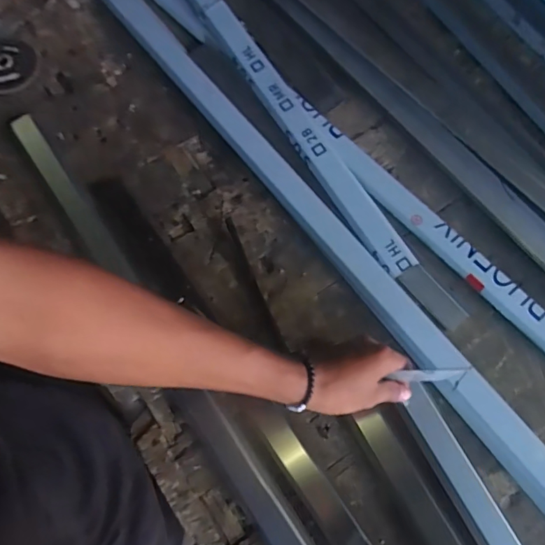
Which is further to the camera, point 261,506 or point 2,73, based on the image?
point 2,73

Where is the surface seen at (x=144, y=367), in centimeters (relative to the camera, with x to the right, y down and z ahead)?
(-9.1, 7.2, 36.0)

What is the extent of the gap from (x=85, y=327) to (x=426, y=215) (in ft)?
1.419

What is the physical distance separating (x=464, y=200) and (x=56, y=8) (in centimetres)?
69.6

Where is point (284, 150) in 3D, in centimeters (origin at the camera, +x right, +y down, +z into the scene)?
(2.1, -16.1, 67.9)

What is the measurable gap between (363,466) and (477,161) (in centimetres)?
41.1

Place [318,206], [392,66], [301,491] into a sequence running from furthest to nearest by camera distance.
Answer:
[392,66]
[318,206]
[301,491]

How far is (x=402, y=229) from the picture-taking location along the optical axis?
2.014 ft

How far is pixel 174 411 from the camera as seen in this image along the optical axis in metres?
0.567

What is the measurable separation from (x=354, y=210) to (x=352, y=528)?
382 millimetres

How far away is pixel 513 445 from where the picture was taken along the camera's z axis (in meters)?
0.479

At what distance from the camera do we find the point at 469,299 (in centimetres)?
56.7

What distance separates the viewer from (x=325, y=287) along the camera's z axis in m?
0.603

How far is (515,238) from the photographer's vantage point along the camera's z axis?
57.2cm

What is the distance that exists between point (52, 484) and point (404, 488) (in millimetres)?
344

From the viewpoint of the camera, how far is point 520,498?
18.38 inches

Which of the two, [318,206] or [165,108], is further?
[165,108]

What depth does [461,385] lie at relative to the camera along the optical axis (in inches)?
20.02

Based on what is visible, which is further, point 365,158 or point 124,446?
point 365,158

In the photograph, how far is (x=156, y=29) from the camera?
0.796 meters

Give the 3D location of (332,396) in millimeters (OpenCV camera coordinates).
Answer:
(57, 116, 431)

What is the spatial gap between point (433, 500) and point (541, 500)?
0.116 meters

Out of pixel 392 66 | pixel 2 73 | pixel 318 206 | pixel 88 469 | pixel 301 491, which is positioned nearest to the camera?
pixel 88 469
